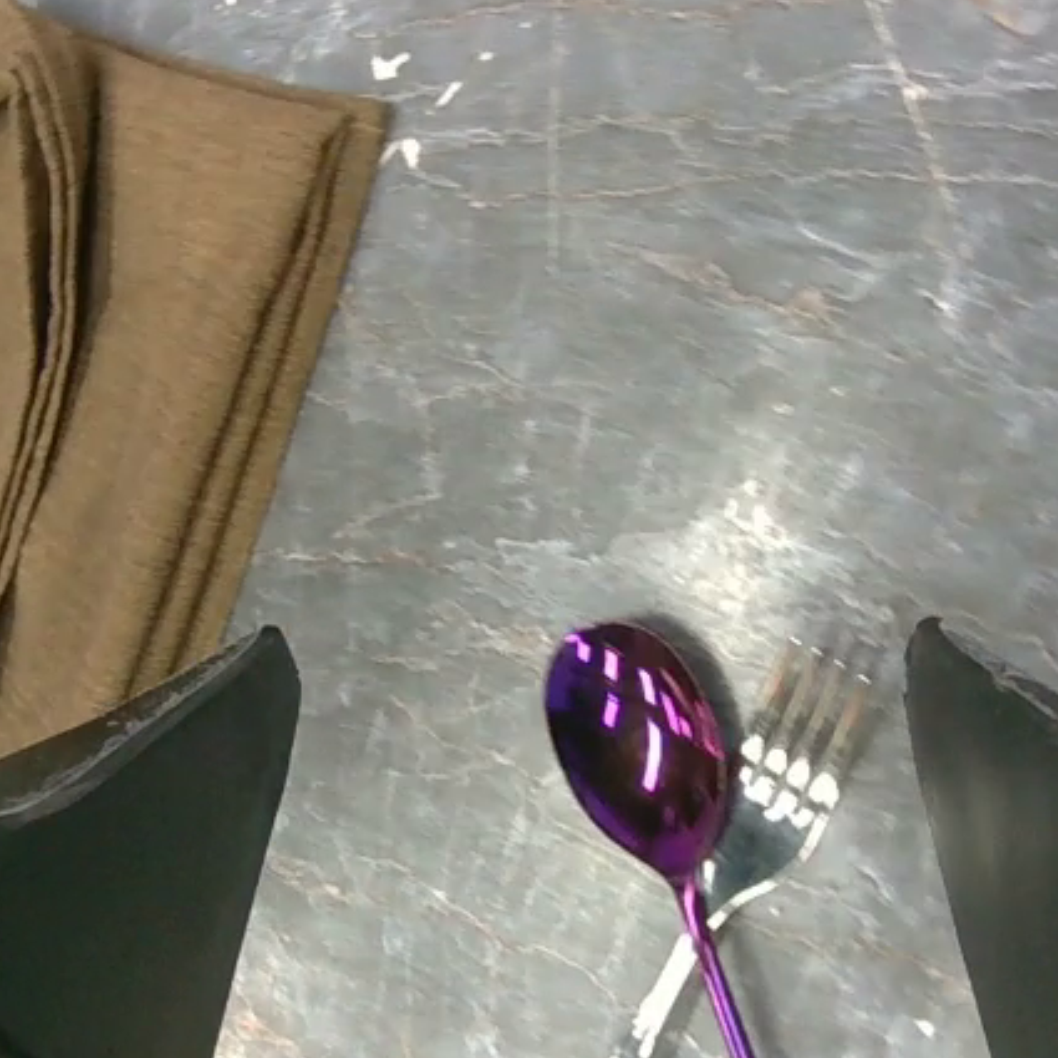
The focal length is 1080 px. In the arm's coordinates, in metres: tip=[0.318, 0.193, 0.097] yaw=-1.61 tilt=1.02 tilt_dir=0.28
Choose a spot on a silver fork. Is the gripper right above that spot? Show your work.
Silver fork: pixel (795, 753)
Going straight down, the gripper lands at: (789, 630)
Error right in the image ≈ 0.002 m
Error up in the image ≈ -0.026 m
Image right, in the arm's axes = (cos(yaw), sin(yaw)) = (cos(-1.61), sin(-1.61)) = (-0.039, -0.999)
Image up, in the arm's axes = (-sin(yaw), cos(yaw)) = (0.999, -0.039)
Move = error right × image right + error up × image up = 0.002 × (-0.039, -0.999) + (-0.026) × (0.999, -0.039) = (-0.026, -0.001) m
Goal = tip + move = (0.318, 0.193) + (-0.026, -0.001) = (0.292, 0.192) m
Length of the move = √((-0.026)² + (-0.001)²) = 0.026 m
Lined up (within 0.02 m)? 0.026 ≥ 0.02, so no
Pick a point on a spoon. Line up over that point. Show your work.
Spoon: pixel (633, 725)
Going straight down, the gripper lands at: (789, 630)
Error right in the image ≈ -0.026 m
Error up in the image ≈ -0.019 m
Image right, in the arm's axes = (cos(yaw), sin(yaw)) = (cos(-1.61), sin(-1.61)) = (-0.039, -0.999)
Image up, in the arm's axes = (-sin(yaw), cos(yaw)) = (0.999, -0.039)
Move = error right × image right + error up × image up = -0.026 × (-0.039, -0.999) + (-0.019) × (0.999, -0.039) = (-0.018, 0.027) m
Goal = tip + move = (0.318, 0.193) + (-0.018, 0.027) = (0.300, 0.220) m
Length of the move = √((-0.018)² + 0.027²) = 0.032 m
Already lined up (within 0.02 m)? 0.032 ≥ 0.02, so no
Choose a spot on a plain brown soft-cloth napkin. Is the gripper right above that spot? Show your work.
Plain brown soft-cloth napkin: pixel (143, 180)
Going straight down, the gripper lands at: (789, 630)
Error right in the image ≈ -0.183 m
Error up in the image ≈ 0.124 m
Image right, in the arm's axes = (cos(yaw), sin(yaw)) = (cos(-1.61), sin(-1.61)) = (-0.039, -0.999)
Image up, in the arm's axes = (-sin(yaw), cos(yaw)) = (0.999, -0.039)
Move = error right × image right + error up × image up = -0.183 × (-0.039, -0.999) + 0.124 × (0.999, -0.039) = (0.131, 0.178) m
Goal = tip + move = (0.318, 0.193) + (0.131, 0.178) = (0.449, 0.371) m
Length of the move = √(0.131² + 0.178²) = 0.221 m
Lined up (within 0.02 m)? 0.221 ≥ 0.02, so no
